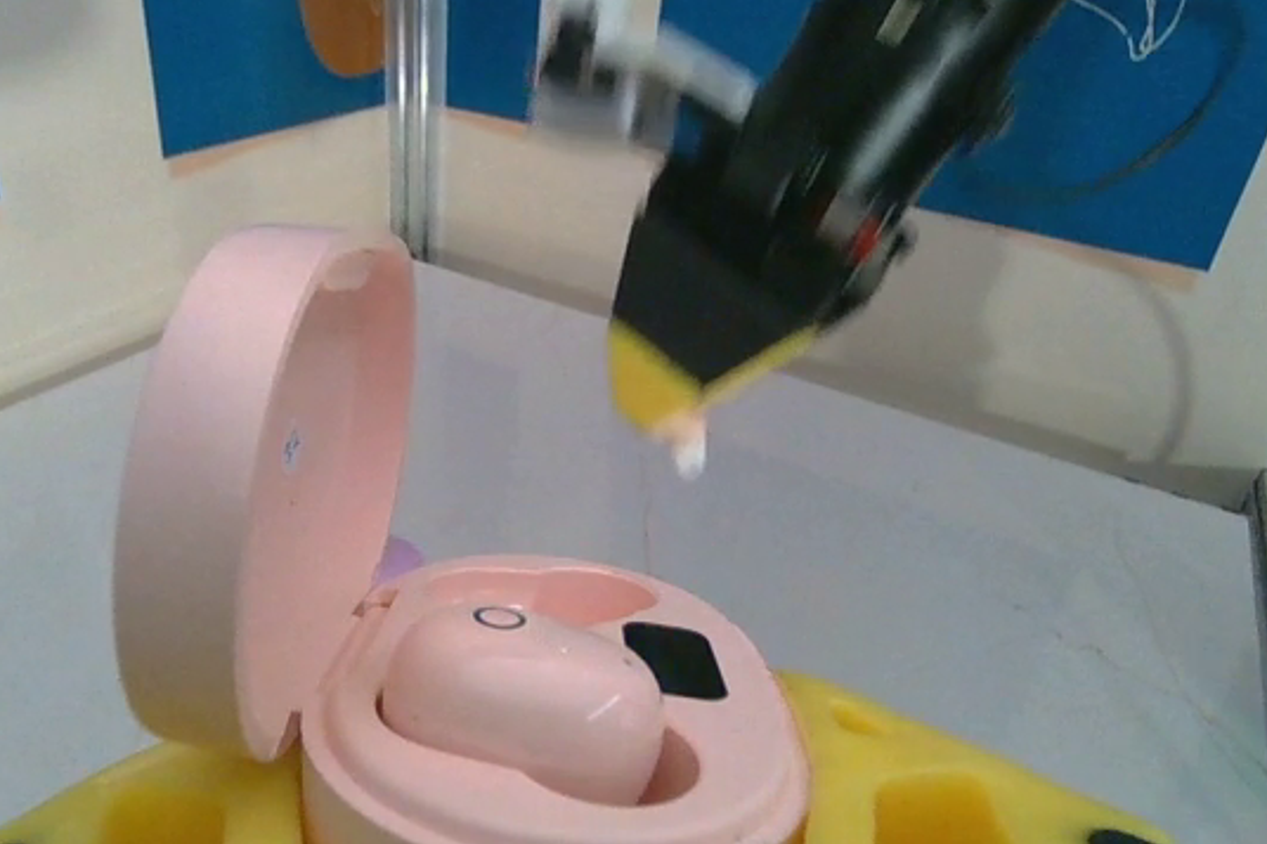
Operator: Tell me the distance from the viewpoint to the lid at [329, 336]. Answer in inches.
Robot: About 3.5 in from the camera.
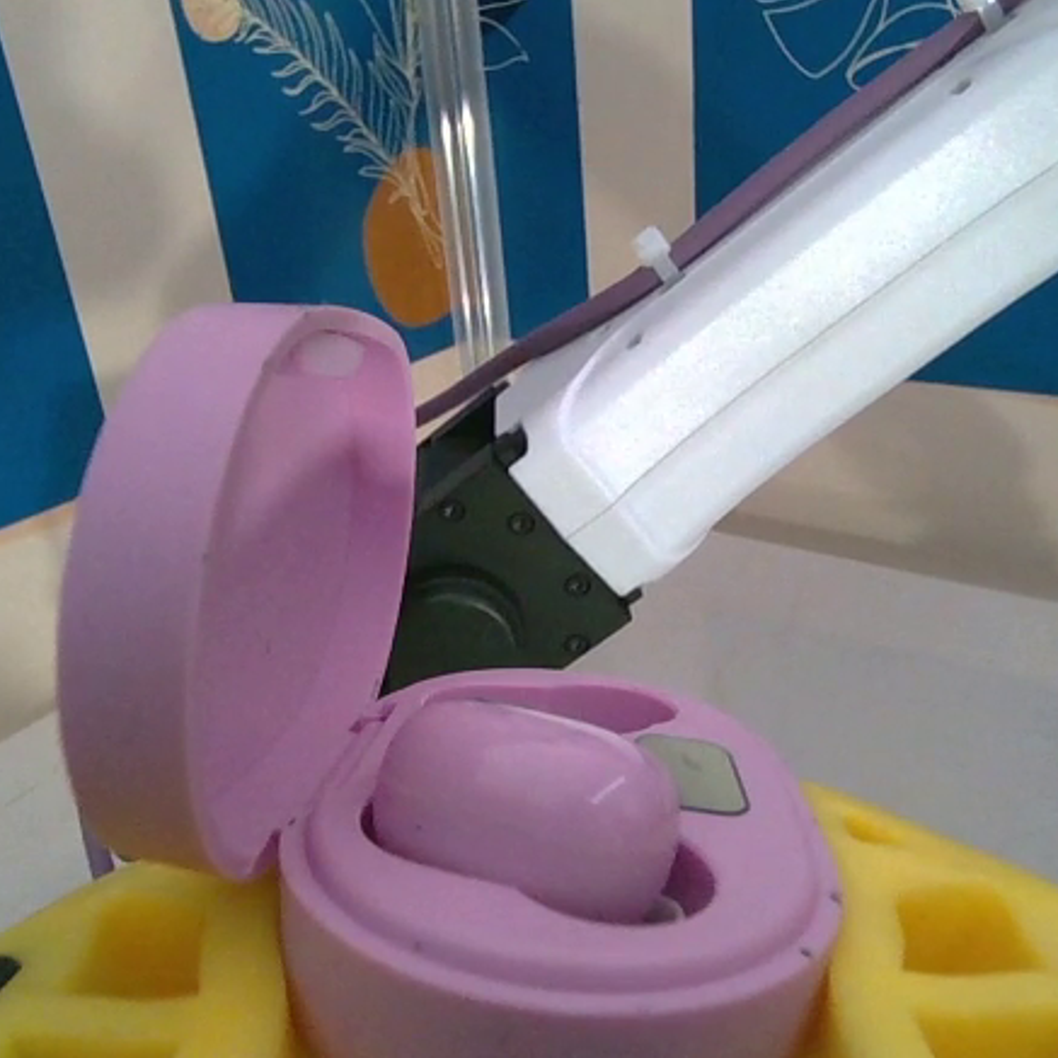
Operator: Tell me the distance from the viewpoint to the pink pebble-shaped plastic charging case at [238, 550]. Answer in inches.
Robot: About 2.7 in from the camera.
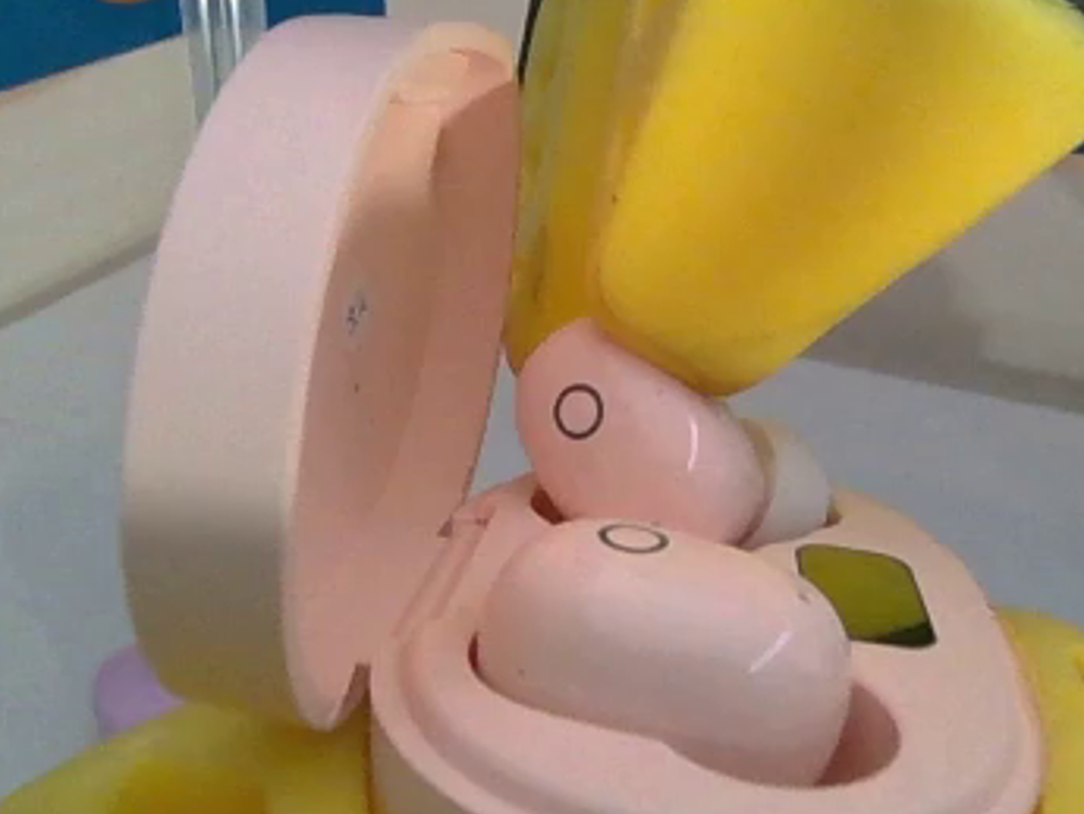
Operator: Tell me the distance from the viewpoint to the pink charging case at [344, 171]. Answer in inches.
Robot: About 2.6 in from the camera.
